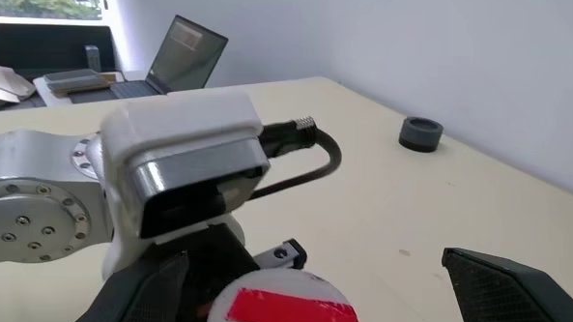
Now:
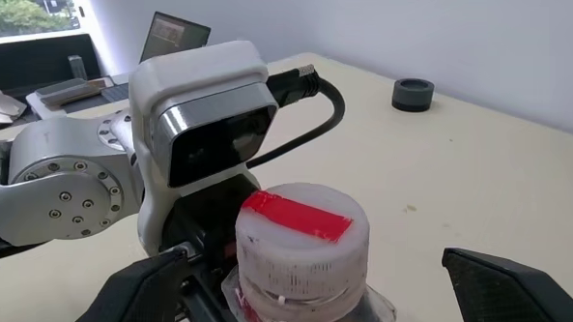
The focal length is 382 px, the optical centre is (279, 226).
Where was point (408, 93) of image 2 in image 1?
[416, 132]
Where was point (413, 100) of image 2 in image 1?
[420, 139]
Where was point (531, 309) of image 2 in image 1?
on the gripper
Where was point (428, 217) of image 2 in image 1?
[420, 266]
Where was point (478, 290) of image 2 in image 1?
on the gripper
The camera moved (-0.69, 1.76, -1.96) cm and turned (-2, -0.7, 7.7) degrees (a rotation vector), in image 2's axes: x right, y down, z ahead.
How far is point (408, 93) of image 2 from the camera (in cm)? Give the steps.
Same point in image 1: (416, 132)
Lens distortion: small
With the camera's turn undone = (416, 132) rotated by (2, 0.7, -7.7) degrees = (408, 99)
Shift in y = 99 - 93 = 6 px, too small to triangulate
Estimated depth ≈ 62.7 cm
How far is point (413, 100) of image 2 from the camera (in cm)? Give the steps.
Same point in image 1: (420, 139)
Lens distortion: small
With the camera's turn undone = (420, 139) rotated by (2, 0.7, -7.7) degrees = (413, 106)
Shift in y = 106 - 100 = 6 px, too small to triangulate
Estimated depth ≈ 62.8 cm
